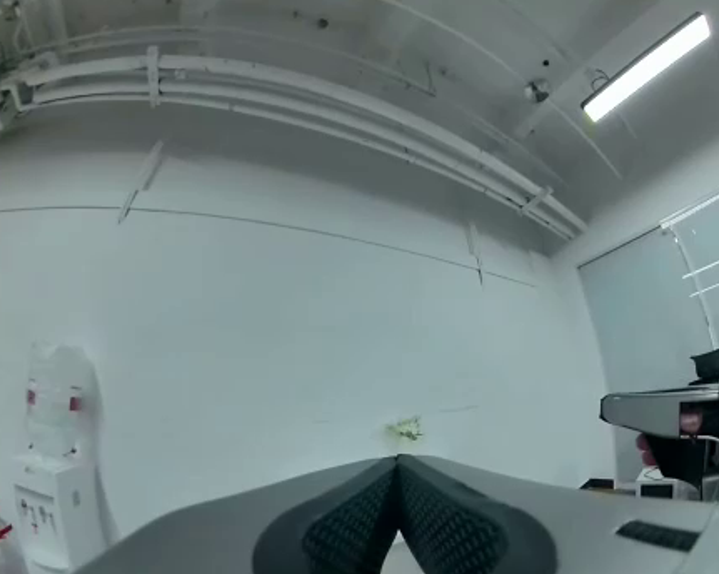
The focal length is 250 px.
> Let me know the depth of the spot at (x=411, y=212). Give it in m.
2.03
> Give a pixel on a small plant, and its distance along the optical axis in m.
(x=402, y=431), 1.15 m
